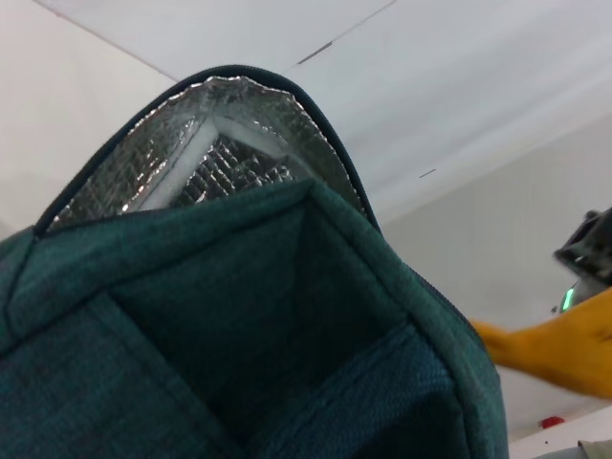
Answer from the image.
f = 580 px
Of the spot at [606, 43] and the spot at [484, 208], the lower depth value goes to the spot at [606, 43].
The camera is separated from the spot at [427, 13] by 65.9 cm.
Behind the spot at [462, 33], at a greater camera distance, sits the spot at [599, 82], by 47.5 cm.
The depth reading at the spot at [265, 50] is 59.4 cm.
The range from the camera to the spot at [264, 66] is 62.0 cm.
